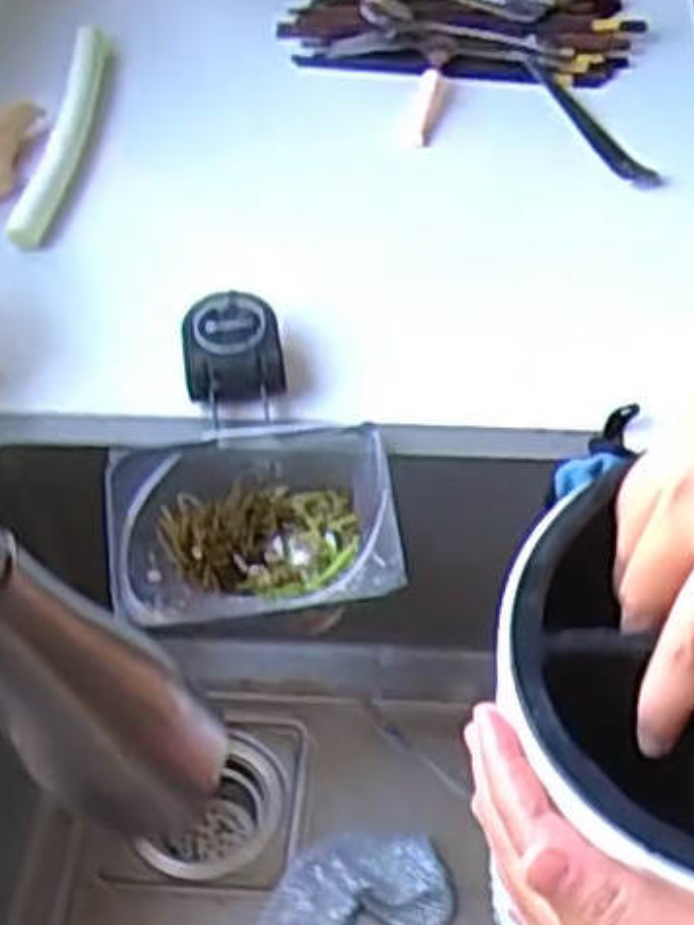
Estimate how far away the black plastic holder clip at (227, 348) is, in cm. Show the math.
Edge pixels: (234, 291), (234, 405)
Physical size ≈ 7.1 cm
Size in pixels = 405 − 291 = 114 px
Focal length ≈ 1180 px
Distance from the camera = focal length × physical size / size in pixels = 1180 × 7.1 / 114 = 73.5 cm
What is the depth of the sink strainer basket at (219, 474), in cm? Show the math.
Edge pixels: (108, 542), (395, 504)
Physical size ≈ 17.0 cm
Size in pixels = √((395 − 108)² + (542 − 504)²) = 290 px
Distance from the camera = focal length × physical size / size in pixels = 1180 × 17.0 / 290 = 69.2 cm
